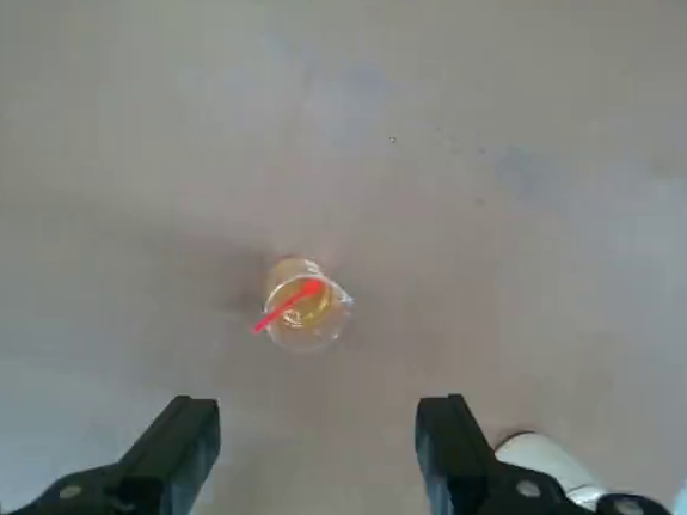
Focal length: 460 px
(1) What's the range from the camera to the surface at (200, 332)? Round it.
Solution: 51cm
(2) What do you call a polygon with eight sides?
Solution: An octagon
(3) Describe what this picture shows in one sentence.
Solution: A small clear cup holding an amber liquid, with a red stick-like object across it, sits on a plain grayish-beige surface in front of two black gripper fingers.
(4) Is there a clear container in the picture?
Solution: Yes, there is a clear container on the surface.
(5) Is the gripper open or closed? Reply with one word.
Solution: Open
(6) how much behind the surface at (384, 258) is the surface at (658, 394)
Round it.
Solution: 12cm
